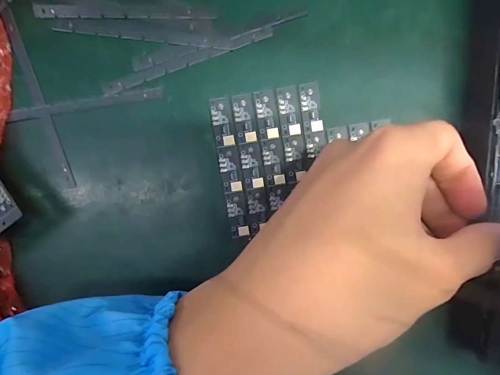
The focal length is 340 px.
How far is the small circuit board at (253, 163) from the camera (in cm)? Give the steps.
Endpoints: (248, 143), (255, 189)
Real span ~ 2.6 cm
Apparent span = sqrt((255 - 248)**2 + (189 - 143)**2) = 47 px
Depth = focal length * real span / apparent span = 340 * 2.6 / 47 = 18.8 cm
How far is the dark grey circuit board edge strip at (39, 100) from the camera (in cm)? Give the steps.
Endpoints: (1, 11), (76, 186)
Real span ~ 10.1 cm
Apparent span = sqrt((76 - 1)**2 + (186 - 11)**2) = 190 px
Depth = focal length * real span / apparent span = 340 * 10.1 / 190 = 18.1 cm
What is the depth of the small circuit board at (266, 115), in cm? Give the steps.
Endpoints: (263, 90), (269, 140)
Real span ~ 2.7 cm
Apparent span = sqrt((269 - 263)**2 + (140 - 90)**2) = 50 px
Depth = focal length * real span / apparent span = 340 * 2.7 / 50 = 18.4 cm
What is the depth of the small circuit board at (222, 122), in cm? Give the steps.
Endpoints: (218, 98), (226, 147)
Real span ~ 2.7 cm
Apparent span = sqrt((226 - 218)**2 + (147 - 98)**2) = 50 px
Depth = focal length * real span / apparent span = 340 * 2.7 / 50 = 18.4 cm
